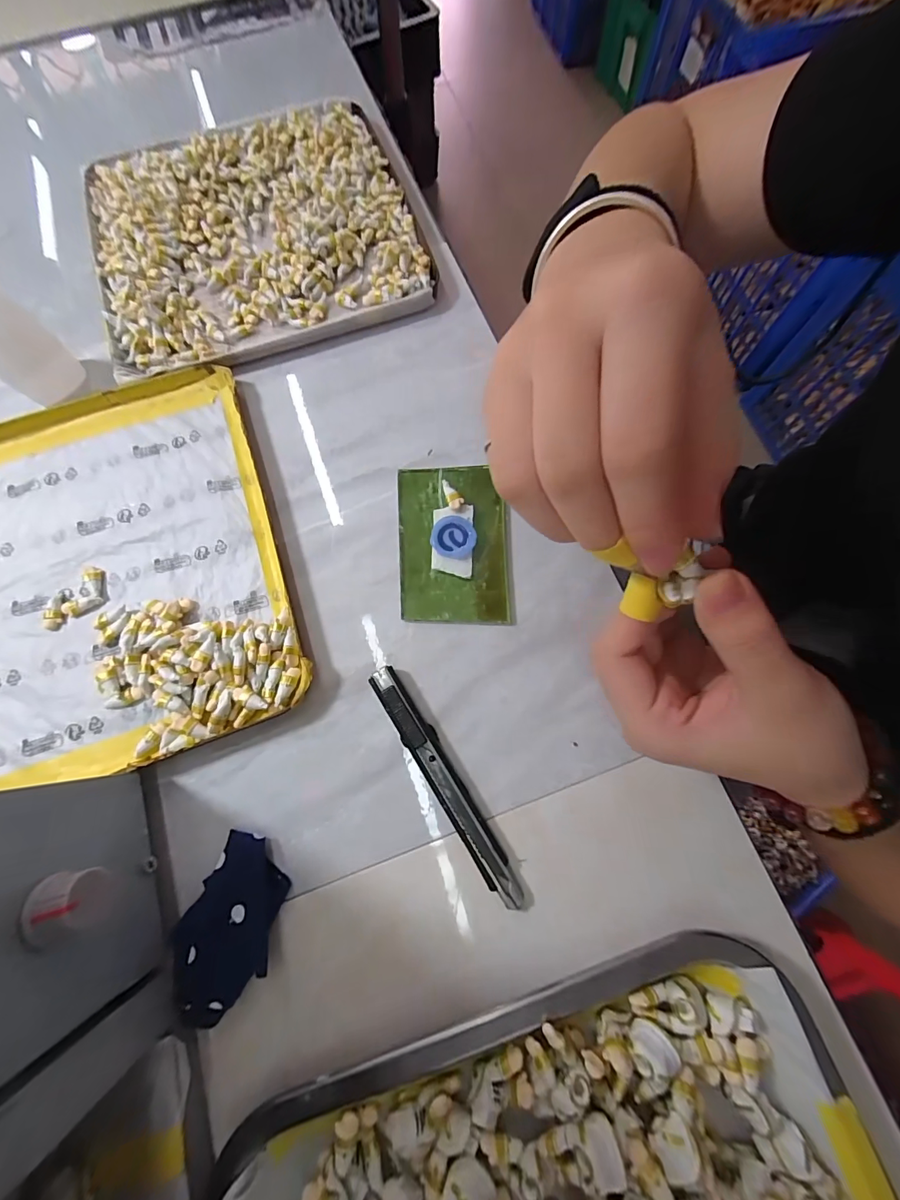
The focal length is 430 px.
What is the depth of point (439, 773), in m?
0.220
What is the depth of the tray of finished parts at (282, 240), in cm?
32.7
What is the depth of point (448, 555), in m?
0.258
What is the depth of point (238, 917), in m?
0.197
